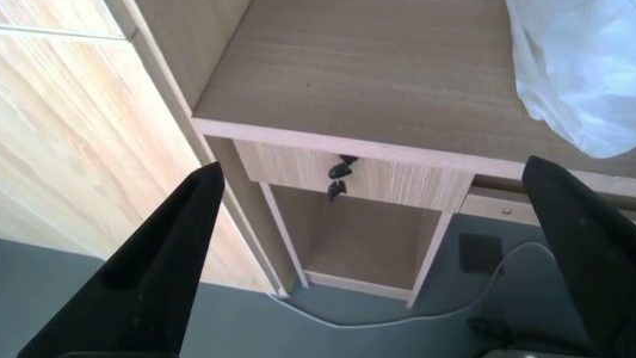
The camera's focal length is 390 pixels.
Distance of the point at <617, 147> from the lens (centimetres)? Format: JSON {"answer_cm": 34.4}
Which of these two is further from the camera: the point at <561, 10>, the point at <300, 30>? Format: JSON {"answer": "point at <300, 30>"}
Quick one: depth of the point at <214, 76> (centimetres)? Format: JSON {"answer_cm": 47.1}
How far does the point at <2, 85> lie from the point of view of this shot (centimetres)? Format: JSON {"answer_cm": 43.0}
Is the distance from the camera to the point at <245, 211> greater than the distance to the point at <87, 251>? Format: JSON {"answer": false}
how far the point at <214, 76> from the point at <617, 147>
(in centimetres) Format: JSON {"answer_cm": 43.2}
